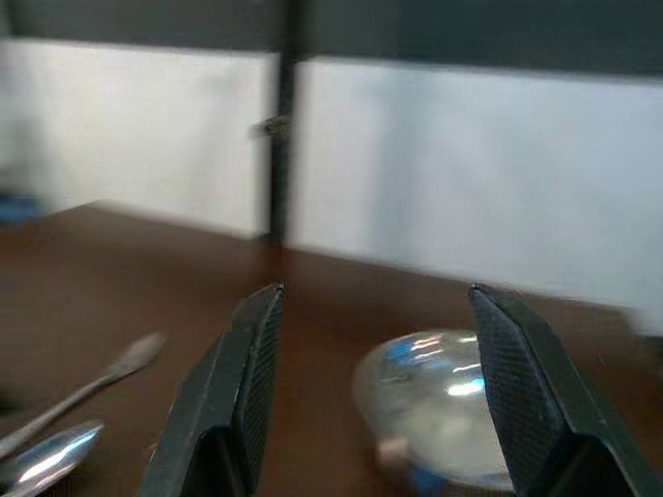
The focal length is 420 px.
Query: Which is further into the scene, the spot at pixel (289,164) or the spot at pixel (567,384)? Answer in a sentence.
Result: That's the spot at pixel (289,164).
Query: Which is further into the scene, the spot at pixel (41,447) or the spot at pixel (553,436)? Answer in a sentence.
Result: That's the spot at pixel (41,447).
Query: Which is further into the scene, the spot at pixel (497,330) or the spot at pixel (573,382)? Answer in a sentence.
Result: That's the spot at pixel (497,330).
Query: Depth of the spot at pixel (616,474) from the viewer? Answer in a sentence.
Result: It's about 6.0 cm away.
